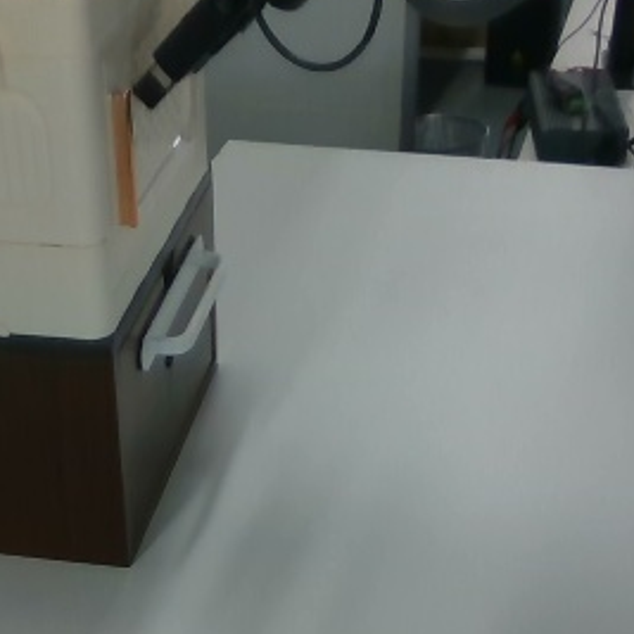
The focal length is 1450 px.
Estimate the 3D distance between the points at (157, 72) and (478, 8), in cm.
26.4
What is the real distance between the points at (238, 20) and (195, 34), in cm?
5.0
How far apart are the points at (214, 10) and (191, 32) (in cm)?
2.2
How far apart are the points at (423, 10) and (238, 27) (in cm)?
18.3
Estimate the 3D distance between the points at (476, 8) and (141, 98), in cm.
28.2
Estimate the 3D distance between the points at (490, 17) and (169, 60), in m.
0.242
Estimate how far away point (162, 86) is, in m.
1.062
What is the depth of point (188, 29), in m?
1.007
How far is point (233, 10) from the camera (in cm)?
101.8
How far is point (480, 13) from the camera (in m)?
0.875
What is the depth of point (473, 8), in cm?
87.1
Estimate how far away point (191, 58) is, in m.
1.016
